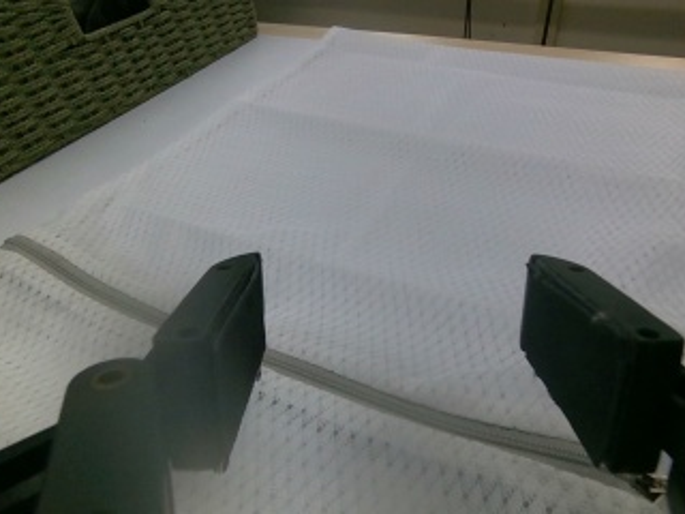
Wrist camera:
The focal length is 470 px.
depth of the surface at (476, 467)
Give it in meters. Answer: Maybe 0.173 meters.
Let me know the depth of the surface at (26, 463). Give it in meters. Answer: About 0.061 meters.
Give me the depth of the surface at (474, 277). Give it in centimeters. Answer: Looks like 24.4 centimeters.
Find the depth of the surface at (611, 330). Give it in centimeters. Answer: It's roughly 7.0 centimeters from the lens.
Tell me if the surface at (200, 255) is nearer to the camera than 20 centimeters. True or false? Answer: False.
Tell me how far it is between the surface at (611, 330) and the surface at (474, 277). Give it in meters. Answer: About 0.176 meters, straight-line.
